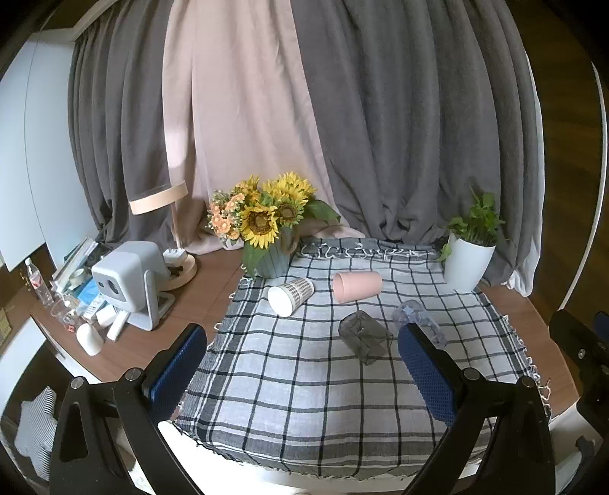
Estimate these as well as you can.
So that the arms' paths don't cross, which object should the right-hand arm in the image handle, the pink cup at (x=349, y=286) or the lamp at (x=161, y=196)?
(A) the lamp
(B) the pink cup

(B) the pink cup

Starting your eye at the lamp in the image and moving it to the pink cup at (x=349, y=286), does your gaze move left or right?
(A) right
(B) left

(A) right

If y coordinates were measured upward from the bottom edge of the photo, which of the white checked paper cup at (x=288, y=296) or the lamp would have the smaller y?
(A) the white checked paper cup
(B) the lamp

(A) the white checked paper cup

